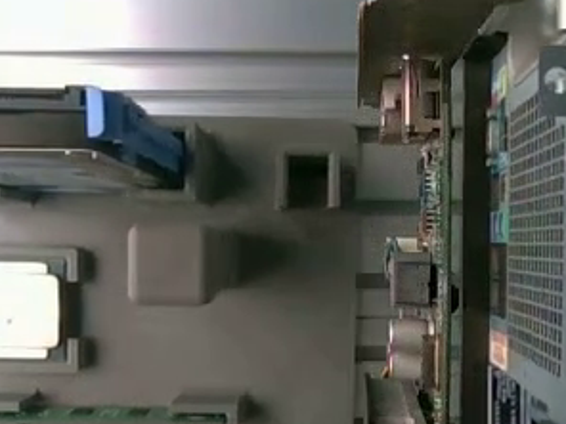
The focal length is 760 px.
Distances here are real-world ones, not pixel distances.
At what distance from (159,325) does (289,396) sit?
0.261 feet

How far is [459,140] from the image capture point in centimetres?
40.3

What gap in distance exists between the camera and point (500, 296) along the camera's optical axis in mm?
366

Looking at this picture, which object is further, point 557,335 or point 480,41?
point 480,41

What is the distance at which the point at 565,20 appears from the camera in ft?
0.823

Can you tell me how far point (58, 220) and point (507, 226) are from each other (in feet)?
0.769

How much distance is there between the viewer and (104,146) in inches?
10.61

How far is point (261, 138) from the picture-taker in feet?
1.355

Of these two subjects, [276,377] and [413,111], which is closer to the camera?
[413,111]

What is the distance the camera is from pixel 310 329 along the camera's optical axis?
40.6 cm

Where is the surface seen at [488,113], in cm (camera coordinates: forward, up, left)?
(38.9, 5.1, -10.7)

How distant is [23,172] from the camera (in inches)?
12.89

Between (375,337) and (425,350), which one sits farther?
(375,337)

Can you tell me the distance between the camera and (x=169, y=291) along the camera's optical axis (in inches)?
10.63

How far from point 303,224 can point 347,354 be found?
7.4 cm

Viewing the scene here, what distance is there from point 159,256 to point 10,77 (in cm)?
21.1

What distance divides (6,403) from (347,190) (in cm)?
20.6

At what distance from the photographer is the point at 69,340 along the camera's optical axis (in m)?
0.402

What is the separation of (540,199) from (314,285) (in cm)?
14.8

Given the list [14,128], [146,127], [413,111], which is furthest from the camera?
[146,127]

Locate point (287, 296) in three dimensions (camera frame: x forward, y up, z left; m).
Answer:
(0.408, -0.046, -0.003)

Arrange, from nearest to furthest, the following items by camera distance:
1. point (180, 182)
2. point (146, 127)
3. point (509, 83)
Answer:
1. point (146, 127)
2. point (509, 83)
3. point (180, 182)

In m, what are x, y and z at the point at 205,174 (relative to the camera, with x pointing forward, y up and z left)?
(0.397, 0.018, 0.039)
